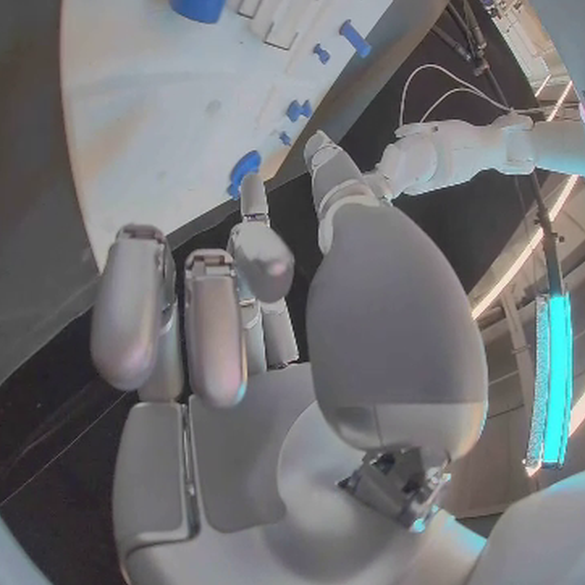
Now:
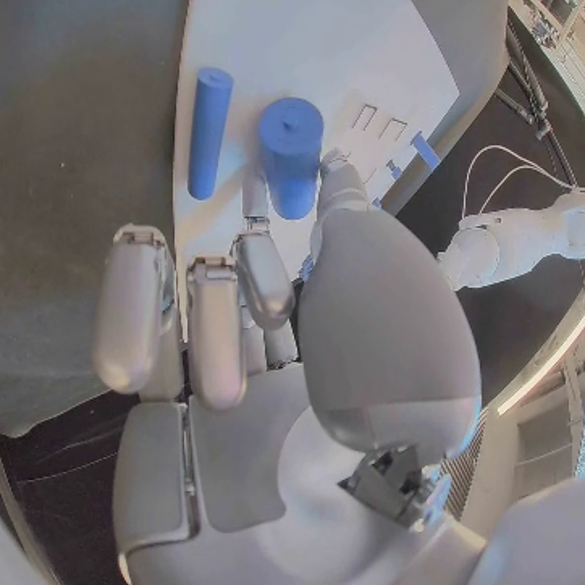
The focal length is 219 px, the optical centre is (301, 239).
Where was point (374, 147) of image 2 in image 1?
[294, 0]
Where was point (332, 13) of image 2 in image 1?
out of view
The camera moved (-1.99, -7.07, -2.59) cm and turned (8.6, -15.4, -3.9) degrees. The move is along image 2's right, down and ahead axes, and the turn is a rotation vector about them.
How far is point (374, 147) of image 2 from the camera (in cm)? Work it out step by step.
Match in image 1: (294, 0)
Lens distortion: too large to triangulate
Estimated depth ≈ 18.5 cm
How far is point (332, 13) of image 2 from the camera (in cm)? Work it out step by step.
Match in image 1: out of view, so can't triangulate
Estimated depth ≈ 8.4 cm
